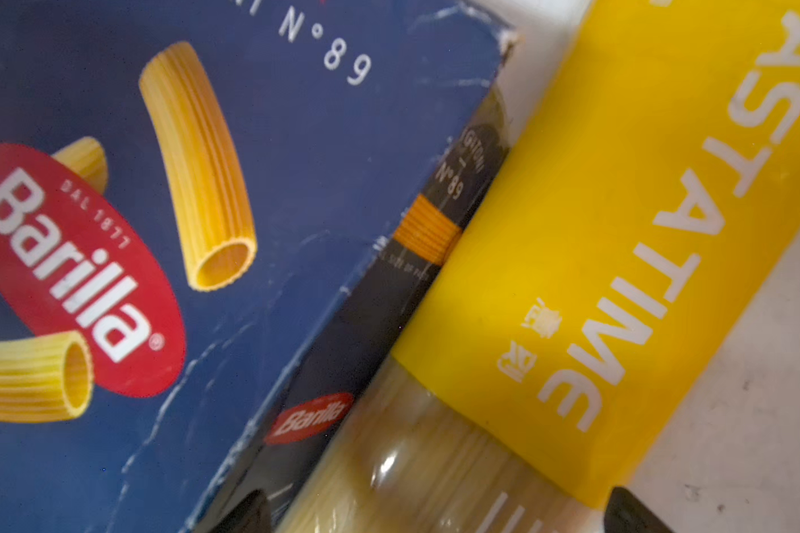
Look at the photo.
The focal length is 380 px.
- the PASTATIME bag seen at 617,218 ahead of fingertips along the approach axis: 3.7cm
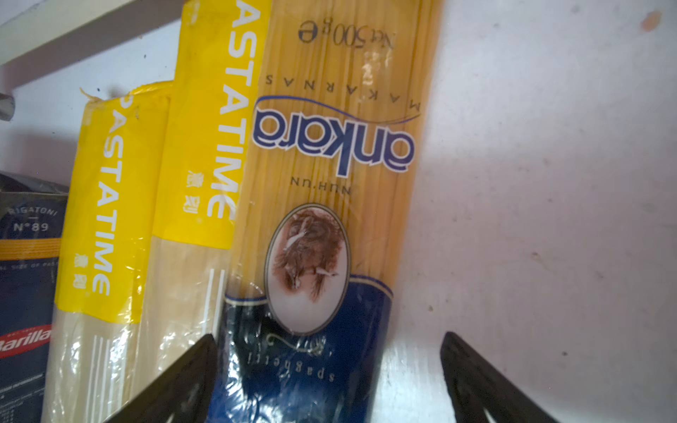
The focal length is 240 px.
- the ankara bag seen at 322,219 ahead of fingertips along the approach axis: 3.3cm
